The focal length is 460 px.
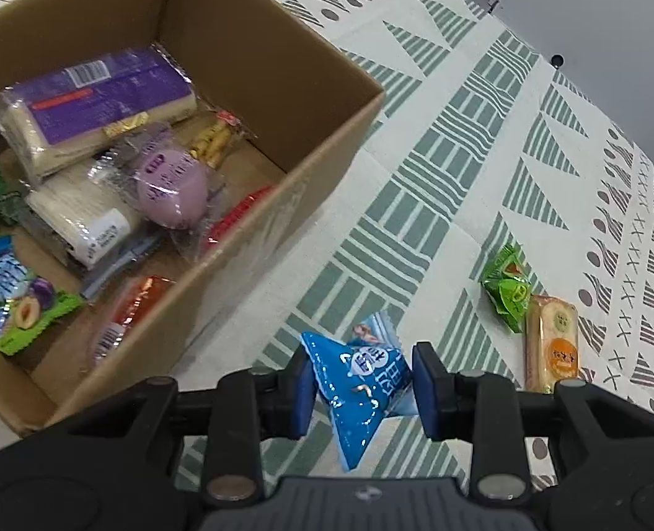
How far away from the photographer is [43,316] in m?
0.17

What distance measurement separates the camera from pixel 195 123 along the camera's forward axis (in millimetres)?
250

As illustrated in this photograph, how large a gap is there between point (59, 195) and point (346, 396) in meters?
0.15

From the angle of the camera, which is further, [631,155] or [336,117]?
[631,155]

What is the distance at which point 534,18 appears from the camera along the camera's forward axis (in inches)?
47.28

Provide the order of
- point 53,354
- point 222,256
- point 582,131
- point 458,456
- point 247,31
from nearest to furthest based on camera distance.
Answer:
point 222,256 → point 53,354 → point 247,31 → point 458,456 → point 582,131

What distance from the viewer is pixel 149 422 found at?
0.08 metres

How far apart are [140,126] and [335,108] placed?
0.316 ft

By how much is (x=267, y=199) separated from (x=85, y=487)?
10.7cm

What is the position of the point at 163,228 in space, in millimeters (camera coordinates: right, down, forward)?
(-78, -17, 210)

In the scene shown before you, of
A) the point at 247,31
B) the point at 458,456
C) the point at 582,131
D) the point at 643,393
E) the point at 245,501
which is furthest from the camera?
the point at 582,131

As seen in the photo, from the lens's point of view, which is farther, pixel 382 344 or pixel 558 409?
pixel 382 344

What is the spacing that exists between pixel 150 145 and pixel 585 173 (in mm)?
399

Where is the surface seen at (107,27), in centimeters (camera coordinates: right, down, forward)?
(-12.1, -12.4, 20.3)

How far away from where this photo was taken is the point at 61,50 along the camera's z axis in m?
0.19

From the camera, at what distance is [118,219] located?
0.19m

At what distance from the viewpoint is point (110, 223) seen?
18.3 cm

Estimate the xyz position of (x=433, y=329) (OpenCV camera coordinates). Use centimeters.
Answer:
(6.2, 3.8, 26.5)

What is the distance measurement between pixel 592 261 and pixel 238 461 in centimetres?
37.1

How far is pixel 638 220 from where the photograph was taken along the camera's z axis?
40.7 cm

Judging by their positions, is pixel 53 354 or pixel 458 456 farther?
pixel 458 456

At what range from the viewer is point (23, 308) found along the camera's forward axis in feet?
0.53

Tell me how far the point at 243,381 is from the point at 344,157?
0.440 feet
